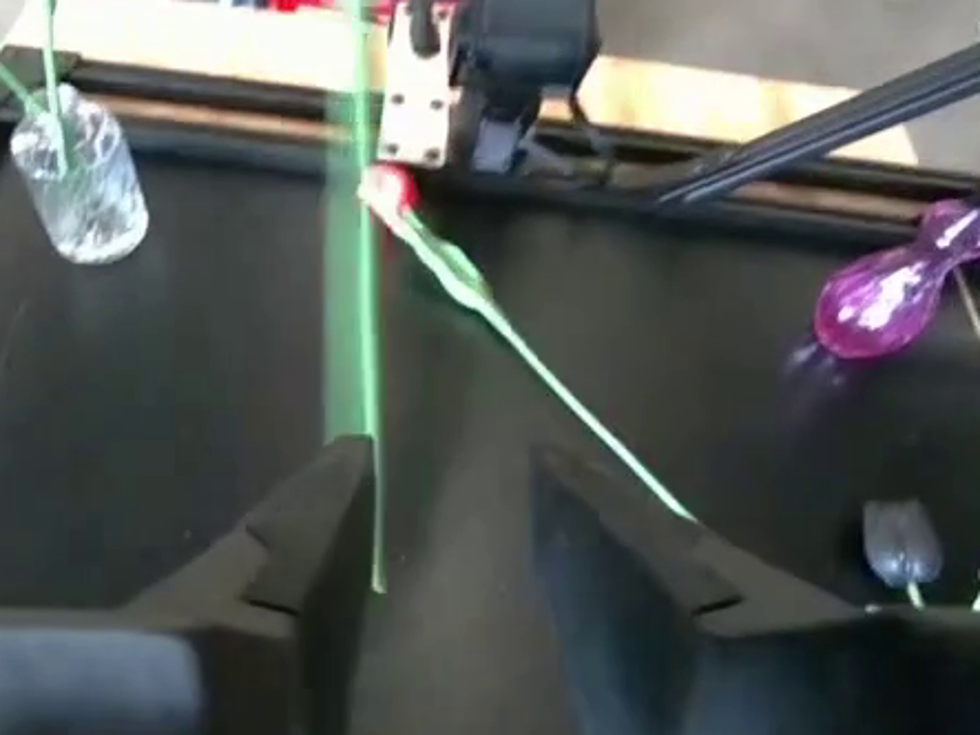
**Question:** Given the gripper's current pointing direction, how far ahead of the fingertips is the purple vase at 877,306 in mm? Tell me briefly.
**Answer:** About 329mm, forward only.

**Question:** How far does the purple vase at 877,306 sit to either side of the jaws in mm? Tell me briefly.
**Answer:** Best guess: 290mm to the right.

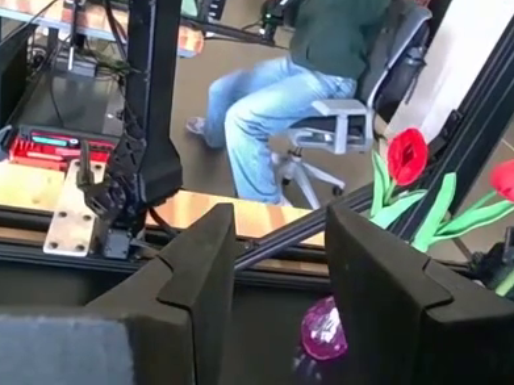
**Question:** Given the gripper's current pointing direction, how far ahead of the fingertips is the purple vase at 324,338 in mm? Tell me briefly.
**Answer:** About 288mm, forward only.

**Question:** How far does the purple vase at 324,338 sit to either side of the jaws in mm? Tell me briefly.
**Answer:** Best guess: 78mm to the right.

